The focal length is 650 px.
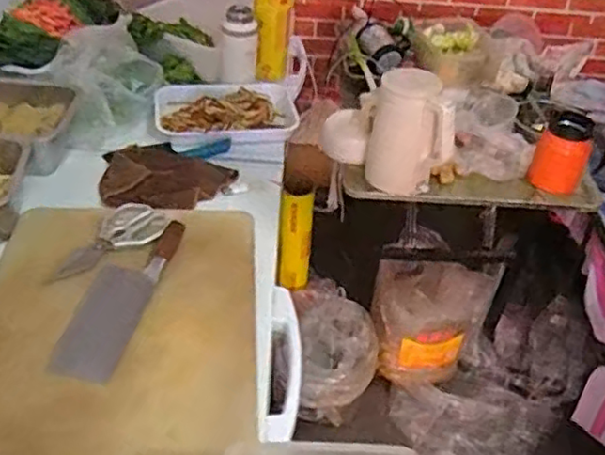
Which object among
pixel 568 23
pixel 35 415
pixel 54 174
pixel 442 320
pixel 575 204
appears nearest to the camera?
pixel 35 415

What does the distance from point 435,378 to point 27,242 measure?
4.379 feet

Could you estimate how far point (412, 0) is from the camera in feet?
7.12

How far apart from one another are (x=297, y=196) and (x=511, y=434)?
36.93 inches

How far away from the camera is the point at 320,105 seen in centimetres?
233.7

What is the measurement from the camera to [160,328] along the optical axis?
946 millimetres

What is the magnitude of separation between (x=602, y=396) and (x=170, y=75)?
1.28m

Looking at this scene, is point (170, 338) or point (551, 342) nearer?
point (170, 338)

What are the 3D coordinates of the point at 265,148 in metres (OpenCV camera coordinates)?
(-0.078, -0.166, 1.353)

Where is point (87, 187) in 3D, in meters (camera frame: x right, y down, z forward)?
(-0.429, -0.080, 1.291)

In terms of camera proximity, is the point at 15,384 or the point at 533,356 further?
the point at 533,356

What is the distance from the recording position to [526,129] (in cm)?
157.6

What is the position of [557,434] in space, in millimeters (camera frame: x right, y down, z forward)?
(700, 569, 1774)

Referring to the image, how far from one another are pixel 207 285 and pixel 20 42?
0.74m

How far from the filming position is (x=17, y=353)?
89.2 centimetres

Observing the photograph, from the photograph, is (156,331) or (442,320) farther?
(442,320)

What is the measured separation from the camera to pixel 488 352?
1.94 metres

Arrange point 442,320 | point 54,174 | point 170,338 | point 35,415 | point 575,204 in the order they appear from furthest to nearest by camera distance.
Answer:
point 442,320 → point 575,204 → point 54,174 → point 170,338 → point 35,415

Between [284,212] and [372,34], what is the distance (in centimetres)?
60.1

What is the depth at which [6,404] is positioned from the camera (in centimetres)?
82.9

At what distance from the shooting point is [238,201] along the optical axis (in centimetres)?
122.6

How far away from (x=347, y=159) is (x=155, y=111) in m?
0.47

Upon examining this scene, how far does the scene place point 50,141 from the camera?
4.062 feet
